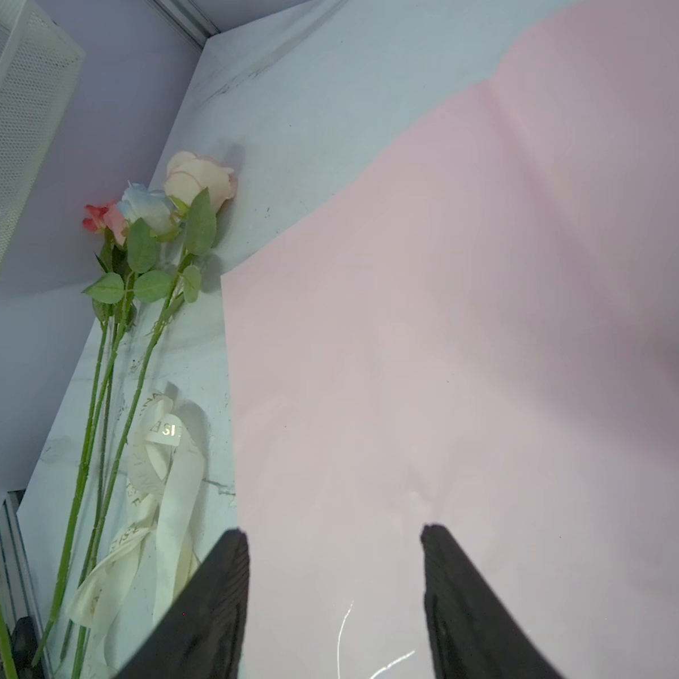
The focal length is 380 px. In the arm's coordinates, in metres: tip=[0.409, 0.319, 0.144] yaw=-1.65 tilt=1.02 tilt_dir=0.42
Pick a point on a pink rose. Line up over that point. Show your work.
Pink rose: at (195, 173)
Where the gripper would land: (478, 518)
Offset right in the picture ≈ -0.217 m
Offset up in the picture ≈ 0.284 m
Picture right, in the arm's axes = (cos(yaw), sin(yaw)) = (cos(-1.65), sin(-1.65)) = (-0.079, -0.997)
Picture up, in the arm's axes = (-sin(yaw), cos(yaw)) = (0.997, -0.079)
Move = offset right · picture right + offset up · picture up = -0.217 · (-0.079, -0.997) + 0.284 · (0.997, -0.079) = (0.300, 0.194) m
New position = tip + move = (0.409, 0.319) + (0.300, 0.194) = (0.709, 0.513) m
Length of the move = √(0.300² + 0.194²) = 0.357 m
Lined up to begin with (within 0.02 m)? 0.357 ≥ 0.02, so no
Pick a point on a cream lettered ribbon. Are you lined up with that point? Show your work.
Cream lettered ribbon: at (164, 465)
Where the gripper would land: (478, 518)
Offset right in the picture ≈ -0.254 m
Offset up in the picture ≈ 0.031 m
Picture right, in the arm's axes = (cos(yaw), sin(yaw)) = (cos(-1.65), sin(-1.65)) = (-0.079, -0.997)
Picture up, in the arm's axes = (-sin(yaw), cos(yaw)) = (0.997, -0.079)
Move = offset right · picture right + offset up · picture up = -0.254 · (-0.079, -0.997) + 0.031 · (0.997, -0.079) = (0.051, 0.251) m
New position = tip + move = (0.409, 0.319) + (0.051, 0.251) = (0.460, 0.570) m
Length of the move = √(0.051² + 0.251²) = 0.256 m
Lined up (within 0.02 m)? 0.256 ≥ 0.02, so no
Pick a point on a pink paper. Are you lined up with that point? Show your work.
Pink paper: at (553, 343)
Where the gripper would land: (478, 518)
Offset right in the picture ≈ 0.047 m
Offset up in the picture ≈ 0.074 m
Picture right, in the arm's axes = (cos(yaw), sin(yaw)) = (cos(-1.65), sin(-1.65)) = (-0.079, -0.997)
Picture up, in the arm's axes = (-sin(yaw), cos(yaw)) = (0.997, -0.079)
Move = offset right · picture right + offset up · picture up = 0.047 · (-0.079, -0.997) + 0.074 · (0.997, -0.079) = (0.070, -0.053) m
New position = tip + move = (0.409, 0.319) + (0.070, -0.053) = (0.479, 0.266) m
Length of the move = √(0.070² + (-0.053)²) = 0.088 m
Lined up (within 0.02 m)? 0.088 ≥ 0.02, so no
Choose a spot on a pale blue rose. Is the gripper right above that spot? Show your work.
Pale blue rose: at (142, 203)
Where the gripper would land: (478, 518)
Offset right in the picture ≈ -0.295 m
Offset up in the picture ≈ 0.281 m
Picture right, in the arm's axes = (cos(yaw), sin(yaw)) = (cos(-1.65), sin(-1.65)) = (-0.079, -0.997)
Picture up, in the arm's axes = (-sin(yaw), cos(yaw)) = (0.997, -0.079)
Move = offset right · picture right + offset up · picture up = -0.295 · (-0.079, -0.997) + 0.281 · (0.997, -0.079) = (0.303, 0.272) m
New position = tip + move = (0.409, 0.319) + (0.303, 0.272) = (0.712, 0.591) m
Length of the move = √(0.303² + 0.272²) = 0.407 m
Lined up (within 0.02 m)? 0.407 ≥ 0.02, so no
